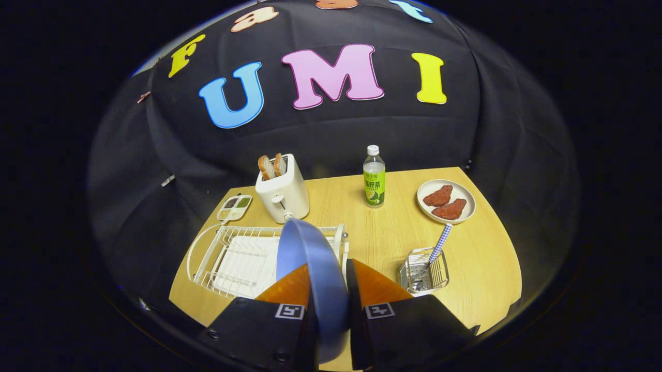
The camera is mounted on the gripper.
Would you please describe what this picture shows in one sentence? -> A gripper holds a blue dish over a light wooden table set with a toaster, a green-labelled bottle, a plate of food, a white rack and a wire utensil holder, with colourful letters on a black backdrop behind.
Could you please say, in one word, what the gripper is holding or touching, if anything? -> Dish
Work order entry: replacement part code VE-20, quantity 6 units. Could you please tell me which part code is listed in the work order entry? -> Part code VE-20
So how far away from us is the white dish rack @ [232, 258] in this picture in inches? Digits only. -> 16.7
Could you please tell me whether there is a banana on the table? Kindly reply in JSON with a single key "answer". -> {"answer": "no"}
